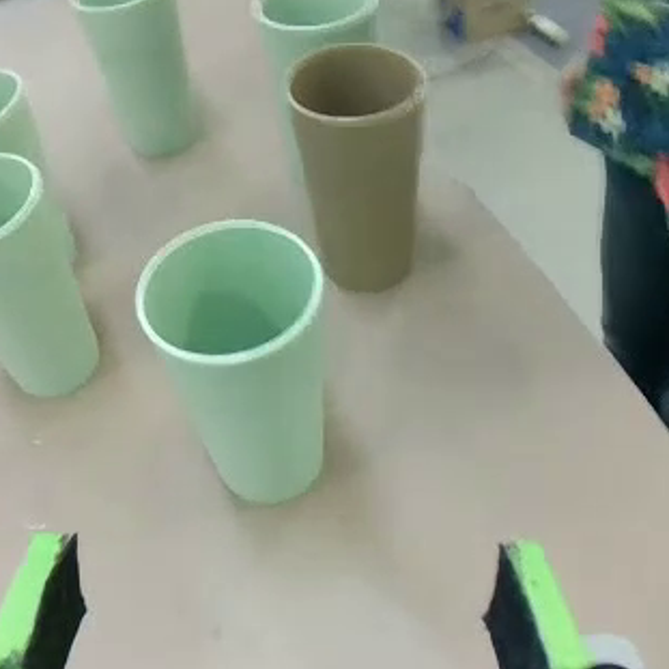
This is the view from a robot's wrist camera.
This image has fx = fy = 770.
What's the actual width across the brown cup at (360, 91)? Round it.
About 7 cm.
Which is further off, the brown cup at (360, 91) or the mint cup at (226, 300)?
The brown cup.
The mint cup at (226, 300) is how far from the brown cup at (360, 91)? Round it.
About 18 cm.
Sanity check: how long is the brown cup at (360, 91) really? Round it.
About 17 cm.
